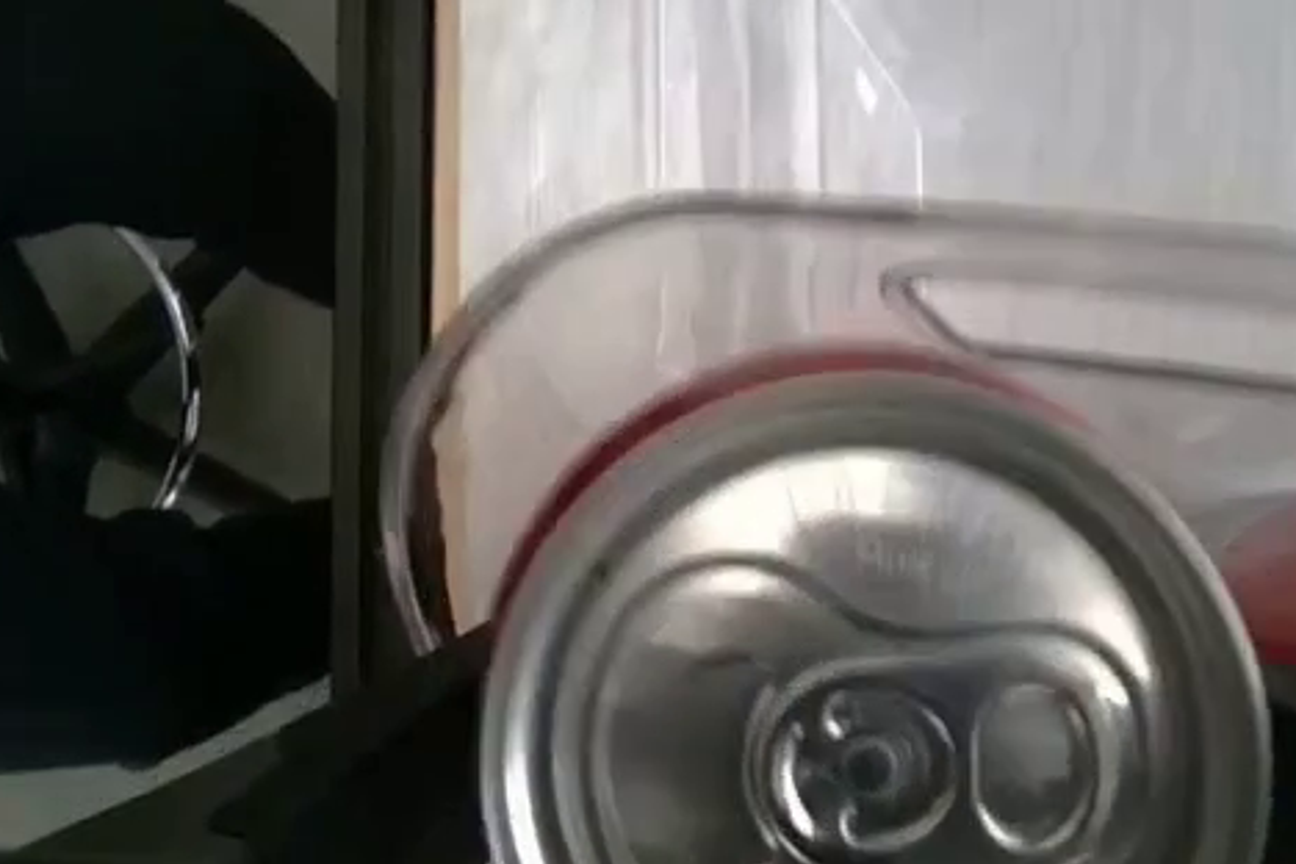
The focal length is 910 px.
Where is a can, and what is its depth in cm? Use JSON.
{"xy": [879, 724], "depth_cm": 7.9}
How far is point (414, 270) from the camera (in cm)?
20.1
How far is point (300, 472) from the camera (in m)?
1.061
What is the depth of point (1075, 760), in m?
0.078
